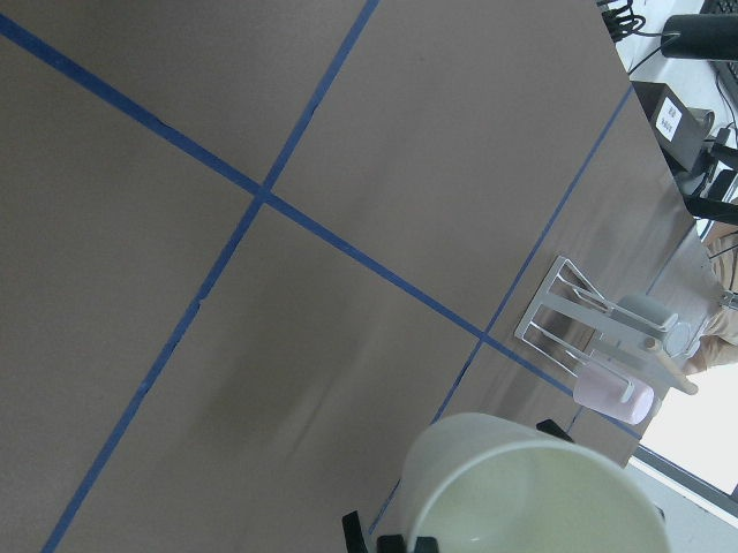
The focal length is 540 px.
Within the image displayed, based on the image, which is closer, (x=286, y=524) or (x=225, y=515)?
(x=225, y=515)

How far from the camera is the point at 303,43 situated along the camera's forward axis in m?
0.422

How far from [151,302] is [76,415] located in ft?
0.337

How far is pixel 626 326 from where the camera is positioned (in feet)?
2.184

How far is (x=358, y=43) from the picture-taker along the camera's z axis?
451 millimetres

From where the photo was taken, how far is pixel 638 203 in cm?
85.7

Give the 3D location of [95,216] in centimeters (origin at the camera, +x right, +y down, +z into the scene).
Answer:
(-19.0, -4.4, 37.2)

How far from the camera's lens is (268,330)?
0.496 meters

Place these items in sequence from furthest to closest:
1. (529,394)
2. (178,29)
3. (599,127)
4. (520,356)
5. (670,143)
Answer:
(670,143) → (529,394) → (520,356) → (599,127) → (178,29)

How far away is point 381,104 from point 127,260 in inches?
10.06

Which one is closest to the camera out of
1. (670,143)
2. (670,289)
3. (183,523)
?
(183,523)

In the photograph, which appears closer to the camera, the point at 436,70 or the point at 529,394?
the point at 436,70

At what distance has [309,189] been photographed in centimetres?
47.1

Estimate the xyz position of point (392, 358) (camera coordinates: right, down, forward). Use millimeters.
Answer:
(27, 91, 618)

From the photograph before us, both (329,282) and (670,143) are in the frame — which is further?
(670,143)

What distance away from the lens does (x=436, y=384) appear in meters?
0.687

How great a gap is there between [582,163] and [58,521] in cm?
70.5

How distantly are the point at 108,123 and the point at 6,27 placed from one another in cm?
7.5

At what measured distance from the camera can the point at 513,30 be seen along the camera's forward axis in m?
0.557

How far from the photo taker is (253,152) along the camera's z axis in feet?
1.400

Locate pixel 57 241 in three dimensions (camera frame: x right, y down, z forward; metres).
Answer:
(-0.211, -0.026, 0.362)

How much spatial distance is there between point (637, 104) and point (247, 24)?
0.591m

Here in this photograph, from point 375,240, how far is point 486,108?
187 millimetres
